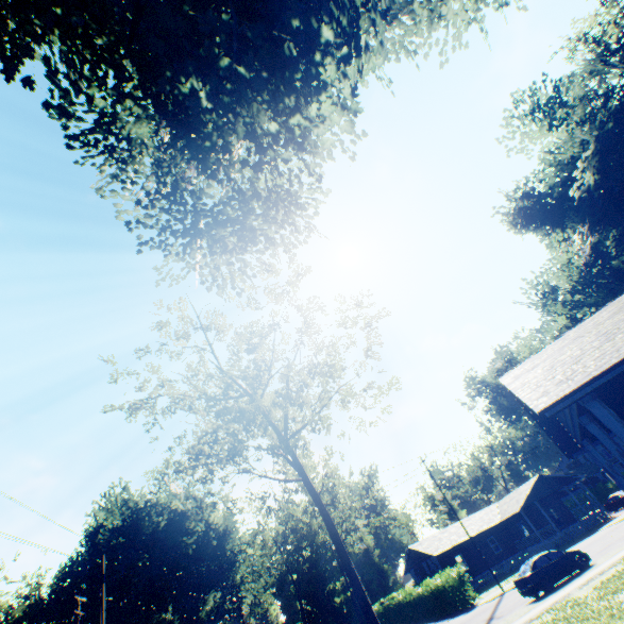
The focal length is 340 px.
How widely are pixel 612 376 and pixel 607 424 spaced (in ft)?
2.56

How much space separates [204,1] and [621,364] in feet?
56.6

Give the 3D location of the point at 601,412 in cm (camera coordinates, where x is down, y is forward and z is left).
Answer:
(151, 509, -428)

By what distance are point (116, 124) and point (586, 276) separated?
25922 mm

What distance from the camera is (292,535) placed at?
48579 millimetres

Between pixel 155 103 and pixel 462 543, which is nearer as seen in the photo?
pixel 155 103

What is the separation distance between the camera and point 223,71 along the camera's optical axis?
11.8m

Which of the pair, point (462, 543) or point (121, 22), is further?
point (462, 543)

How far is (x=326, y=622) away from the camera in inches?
1950

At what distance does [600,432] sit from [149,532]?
60.4 metres

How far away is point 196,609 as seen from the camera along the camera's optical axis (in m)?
47.8

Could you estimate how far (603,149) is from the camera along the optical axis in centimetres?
1914

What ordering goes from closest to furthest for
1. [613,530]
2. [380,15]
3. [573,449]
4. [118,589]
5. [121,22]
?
1. [380,15]
2. [573,449]
3. [121,22]
4. [613,530]
5. [118,589]

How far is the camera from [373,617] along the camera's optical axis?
14.6 m

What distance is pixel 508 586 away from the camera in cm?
2828

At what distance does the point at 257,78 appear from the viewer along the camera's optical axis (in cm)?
1191

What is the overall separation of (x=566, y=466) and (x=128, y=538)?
80.5 meters

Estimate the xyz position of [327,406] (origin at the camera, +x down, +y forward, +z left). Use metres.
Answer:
(5.52, 19.54, -0.88)

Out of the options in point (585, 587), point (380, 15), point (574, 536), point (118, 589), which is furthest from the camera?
point (118, 589)

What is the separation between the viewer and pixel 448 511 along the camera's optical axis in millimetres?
71496

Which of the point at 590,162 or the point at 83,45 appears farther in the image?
the point at 590,162

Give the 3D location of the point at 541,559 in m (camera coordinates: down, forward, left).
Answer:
(15.14, 20.49, -13.95)

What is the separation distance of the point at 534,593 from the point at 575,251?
780 inches
